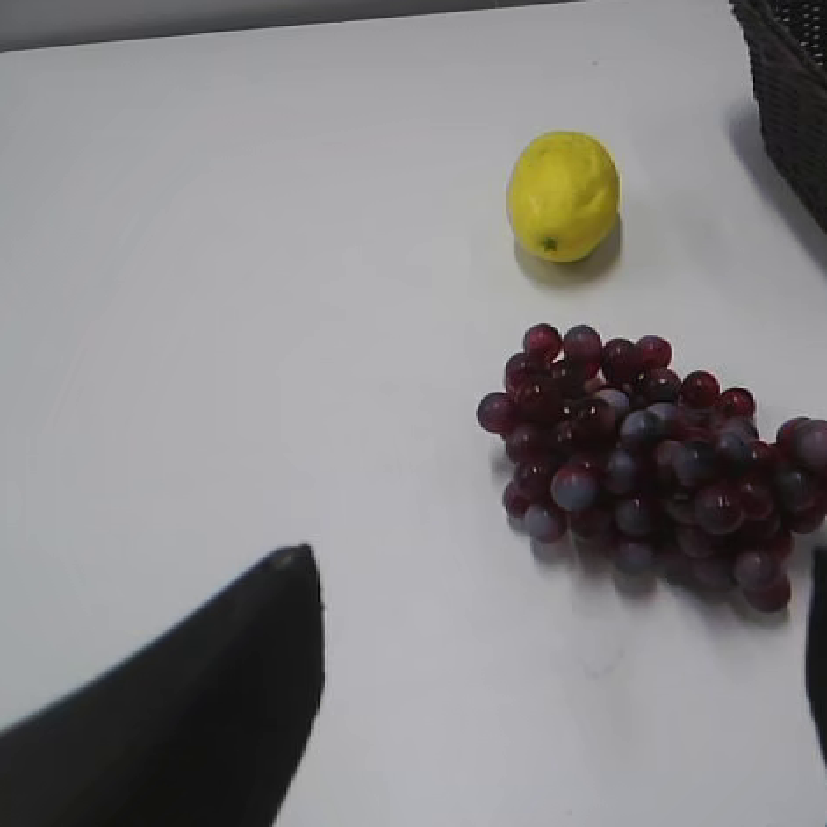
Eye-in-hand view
the lemon at (564,197) side-to-side offset from the gripper axis (millimetres; positive means right): 6
jaw tips to the lemon at (564,197) forward along the tool axis (millimetres): 352
